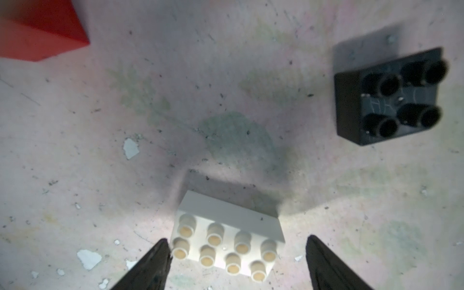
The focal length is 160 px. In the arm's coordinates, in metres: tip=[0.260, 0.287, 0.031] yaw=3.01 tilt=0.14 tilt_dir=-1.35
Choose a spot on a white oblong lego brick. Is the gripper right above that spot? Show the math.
White oblong lego brick: pixel (227, 239)
Going straight down, the gripper lands at: (235, 242)
Gap right in the image ~ -0.005 m
Gap up in the image ~ 0.005 m
Image right, in the arm's axes = (cos(yaw), sin(yaw)) = (cos(3.01), sin(3.01)) = (-0.991, 0.131)
Image up, in the arm's axes = (-sin(yaw), cos(yaw)) = (-0.131, -0.991)
Move = gap right * image right + gap up * image up = -0.005 * (-0.991, 0.131) + 0.005 * (-0.131, -0.991) = (0.004, -0.006) m
Goal = tip + move = (0.260, 0.287) + (0.004, -0.006) = (0.264, 0.281) m
Distance to move = sqrt(0.004**2 + (-0.006)**2) = 0.007 m
Lined up (within 0.02 m)? 0.007 < 0.02, so yes
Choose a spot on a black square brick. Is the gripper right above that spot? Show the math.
Black square brick: pixel (387, 98)
Going straight down, the gripper lands at: (235, 242)
Gap right in the image ~ 0.062 m
Gap up in the image ~ 0.077 m
Image right, in the arm's axes = (cos(yaw), sin(yaw)) = (cos(3.01), sin(3.01)) = (-0.991, 0.131)
Image up, in the arm's axes = (-sin(yaw), cos(yaw)) = (-0.131, -0.991)
Move = gap right * image right + gap up * image up = 0.062 * (-0.991, 0.131) + 0.077 * (-0.131, -0.991) = (-0.072, -0.068) m
Goal = tip + move = (0.260, 0.287) + (-0.072, -0.068) = (0.188, 0.219) m
Distance to move = sqrt((-0.072)**2 + (-0.068)**2) = 0.099 m
Lined up (within 0.02 m)? 0.099 >= 0.02, so no
